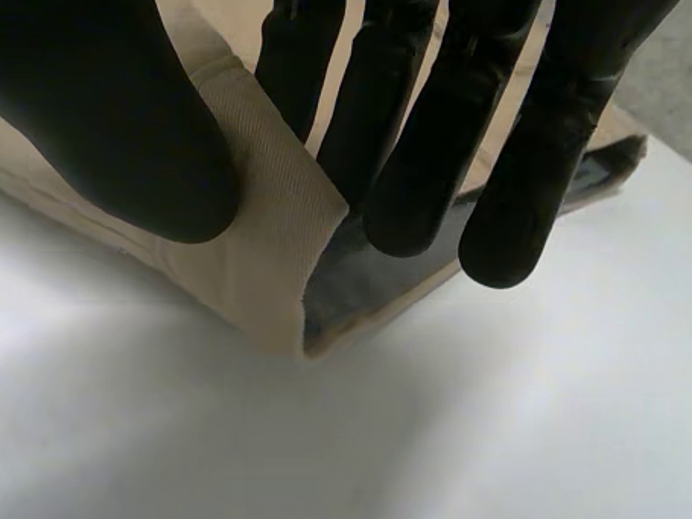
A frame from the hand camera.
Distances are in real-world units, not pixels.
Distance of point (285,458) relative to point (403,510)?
In the real scene, point (403,510) and point (285,458) are separated by 5.6 centimeters, point to point.

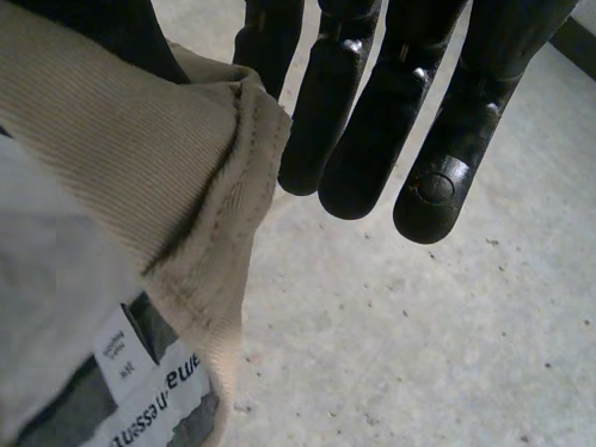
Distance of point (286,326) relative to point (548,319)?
In the real scene, point (548,319) and point (286,326) are separated by 44.6 centimeters, point to point.

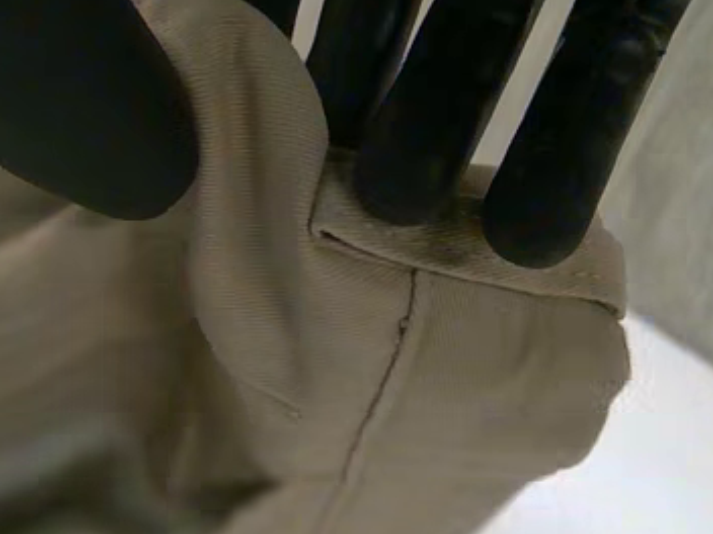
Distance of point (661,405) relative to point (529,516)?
In the real scene, point (529,516) and point (661,405) are separated by 17.8 centimeters, point to point.

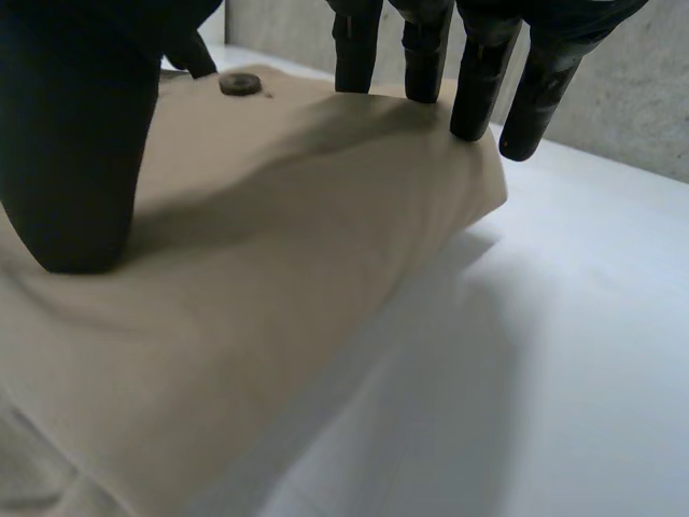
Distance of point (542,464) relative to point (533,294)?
In the real scene, point (533,294) and point (542,464) are separated by 12.6 centimeters, point to point.

